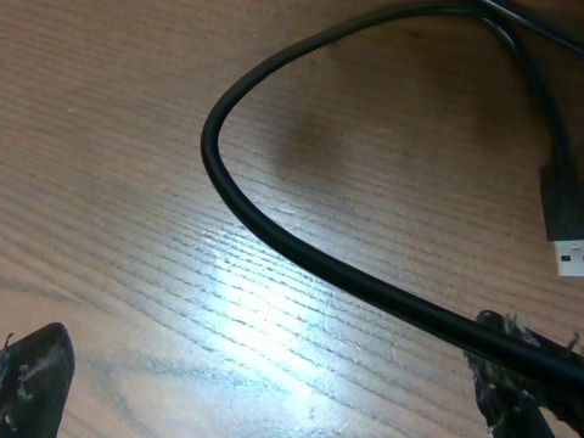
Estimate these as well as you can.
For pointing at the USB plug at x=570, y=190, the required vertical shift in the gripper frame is up.
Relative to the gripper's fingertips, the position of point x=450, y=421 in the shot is lower.
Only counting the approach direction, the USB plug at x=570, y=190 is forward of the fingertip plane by 6.1 cm.
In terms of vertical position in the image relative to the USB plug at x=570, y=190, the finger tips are further down.
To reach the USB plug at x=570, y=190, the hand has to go right.
